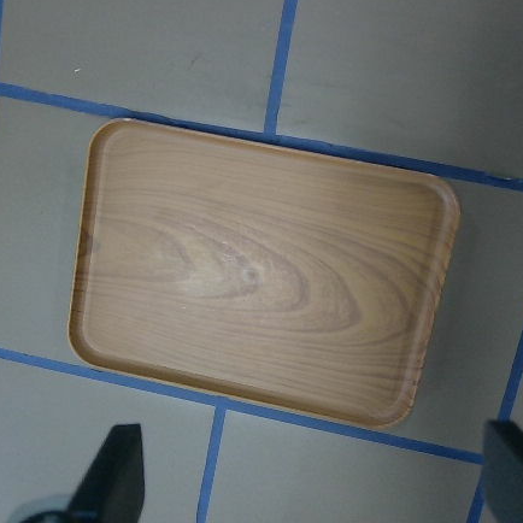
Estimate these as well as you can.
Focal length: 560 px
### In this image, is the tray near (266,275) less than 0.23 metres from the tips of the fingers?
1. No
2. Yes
1.

